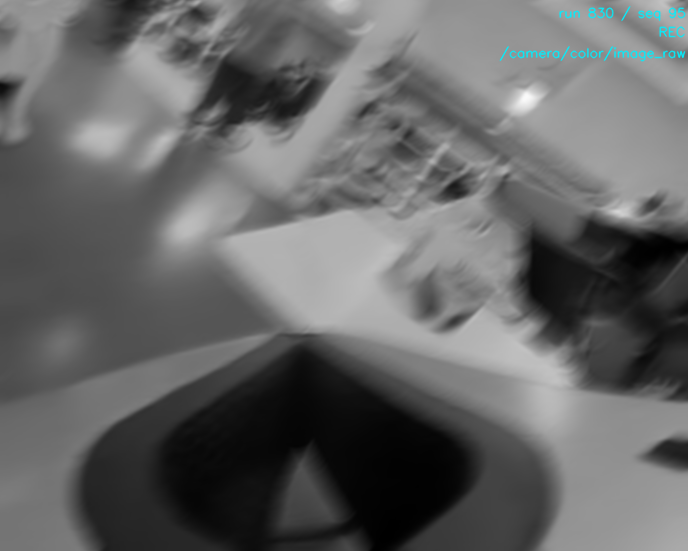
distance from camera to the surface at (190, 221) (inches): 75.0
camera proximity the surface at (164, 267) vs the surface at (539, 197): surface at (539, 197)
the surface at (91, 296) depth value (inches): 45.0
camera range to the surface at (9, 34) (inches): 44.9
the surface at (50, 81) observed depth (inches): 73.2
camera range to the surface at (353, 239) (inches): 30.8
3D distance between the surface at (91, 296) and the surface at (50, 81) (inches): 70.6
